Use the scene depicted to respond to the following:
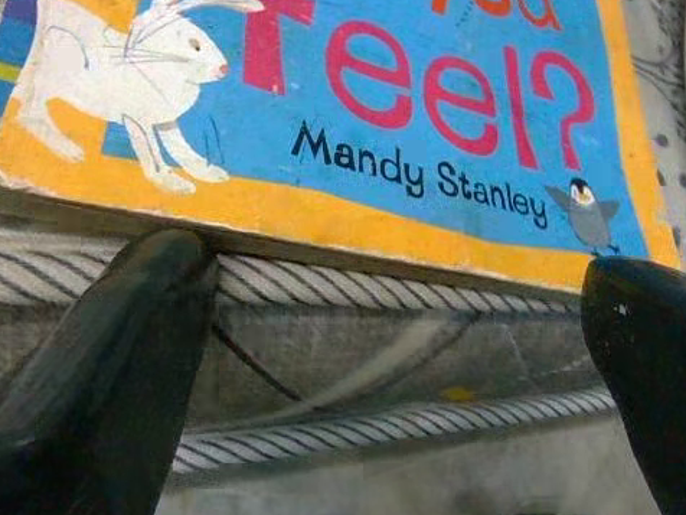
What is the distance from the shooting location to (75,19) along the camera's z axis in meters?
0.094

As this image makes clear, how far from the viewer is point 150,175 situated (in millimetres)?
93

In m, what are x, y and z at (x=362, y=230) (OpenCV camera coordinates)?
(0.004, -0.005, 0.110)

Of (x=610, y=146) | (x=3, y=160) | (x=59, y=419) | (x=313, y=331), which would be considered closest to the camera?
(x=59, y=419)

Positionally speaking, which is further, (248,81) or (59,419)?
(248,81)

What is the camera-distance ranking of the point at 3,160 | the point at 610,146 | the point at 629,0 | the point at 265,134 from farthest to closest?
the point at 629,0, the point at 610,146, the point at 265,134, the point at 3,160

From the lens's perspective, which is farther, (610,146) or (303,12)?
(610,146)

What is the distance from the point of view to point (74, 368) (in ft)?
0.208

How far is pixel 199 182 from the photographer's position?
0.322 feet

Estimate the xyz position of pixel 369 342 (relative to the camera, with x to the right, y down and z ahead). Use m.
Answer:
(0.006, 0.019, 0.134)

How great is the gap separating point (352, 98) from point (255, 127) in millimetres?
23

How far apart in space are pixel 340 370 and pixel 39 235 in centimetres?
7.2

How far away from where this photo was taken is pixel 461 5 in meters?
0.144

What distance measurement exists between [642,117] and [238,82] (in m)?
0.131

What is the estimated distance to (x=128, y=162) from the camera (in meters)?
0.092

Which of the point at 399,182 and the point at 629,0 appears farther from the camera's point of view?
the point at 629,0

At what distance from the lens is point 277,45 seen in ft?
0.366

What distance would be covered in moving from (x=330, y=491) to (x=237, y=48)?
0.553 m

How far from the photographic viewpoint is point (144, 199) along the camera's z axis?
0.301 feet

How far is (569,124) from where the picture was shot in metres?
0.153

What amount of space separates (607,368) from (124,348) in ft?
0.236

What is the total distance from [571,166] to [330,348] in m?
0.077

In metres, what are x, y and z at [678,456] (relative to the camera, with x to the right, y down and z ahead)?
(0.043, 0.026, 0.075)
